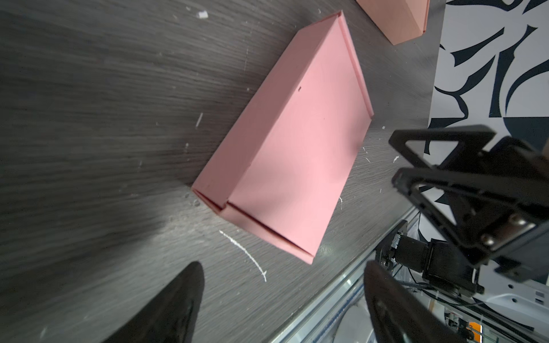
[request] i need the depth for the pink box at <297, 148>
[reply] 127 millimetres
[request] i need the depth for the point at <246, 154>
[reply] 110 millimetres
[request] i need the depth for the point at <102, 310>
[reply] 101 millimetres
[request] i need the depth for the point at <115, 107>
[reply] 93 millimetres
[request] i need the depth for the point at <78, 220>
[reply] 90 millimetres
